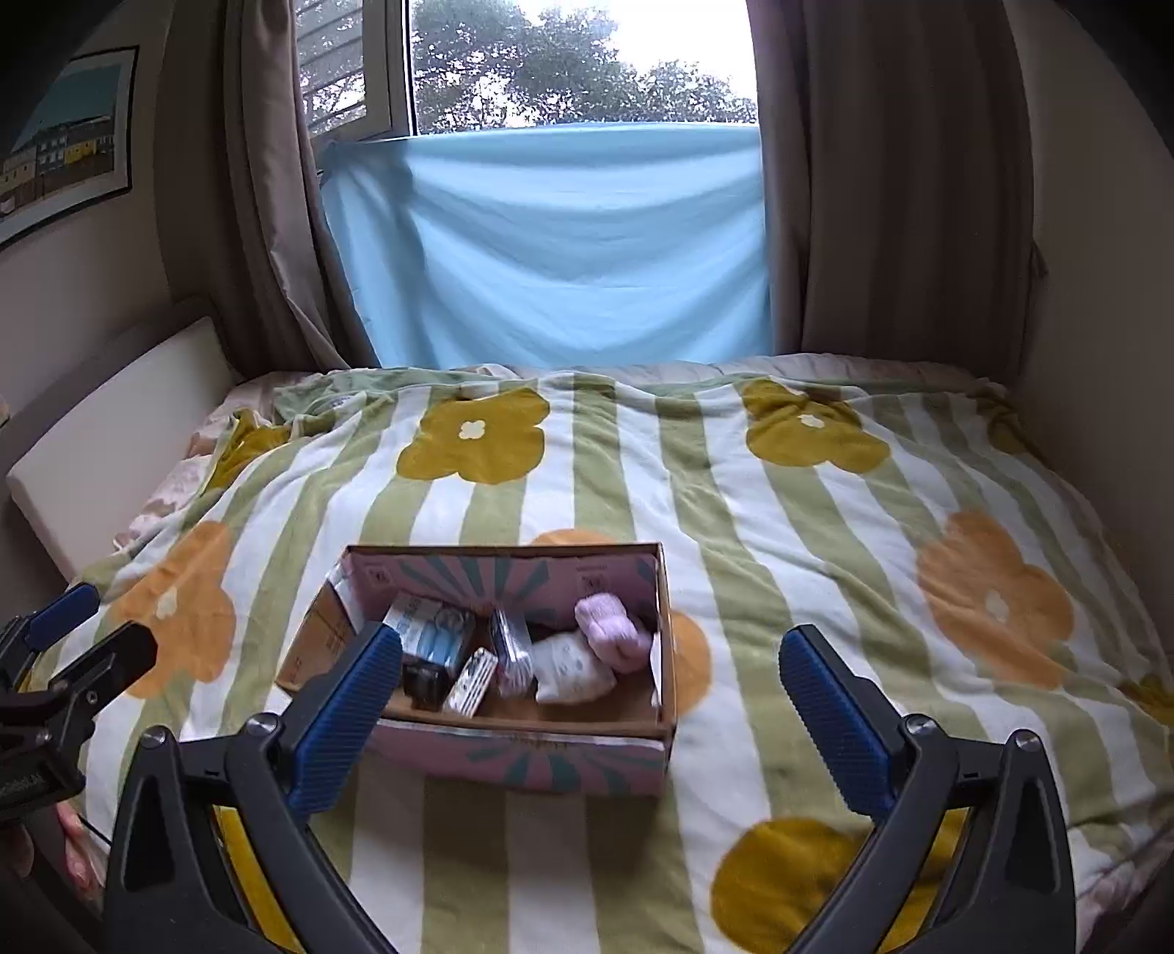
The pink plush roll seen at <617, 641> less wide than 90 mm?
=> Yes
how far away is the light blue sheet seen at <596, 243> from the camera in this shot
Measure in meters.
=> About 0.937 m
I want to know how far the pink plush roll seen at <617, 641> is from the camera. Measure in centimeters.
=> About 34.6 cm
